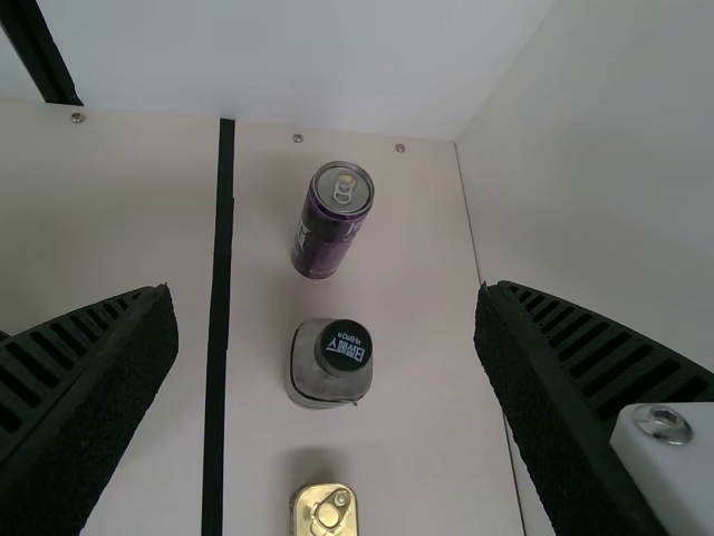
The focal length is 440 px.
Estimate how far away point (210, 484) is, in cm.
39.9
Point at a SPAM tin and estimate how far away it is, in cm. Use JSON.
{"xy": [325, 510], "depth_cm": 37.2}
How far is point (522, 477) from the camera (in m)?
0.468
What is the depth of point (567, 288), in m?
0.419
